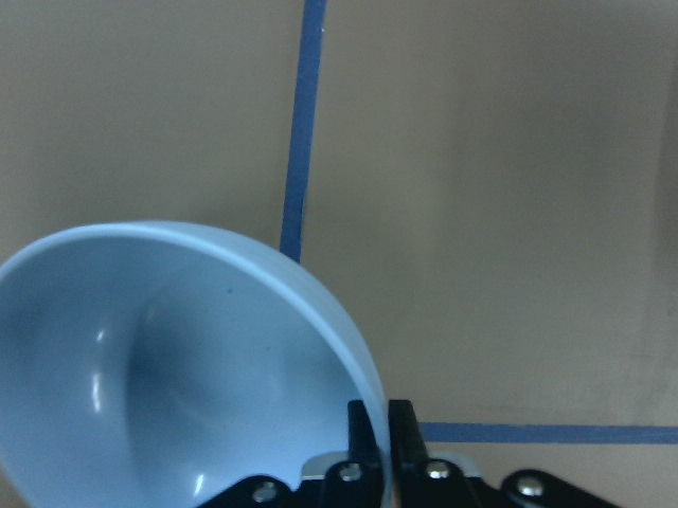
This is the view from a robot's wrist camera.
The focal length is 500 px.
Q: How much distance separates the camera from pixel (4, 64)?
A: 21.4cm
Q: How much distance separates the camera from pixel (483, 257)?
A: 26.1cm
Q: How much distance separates the camera from pixel (94, 251)?
A: 17.8cm
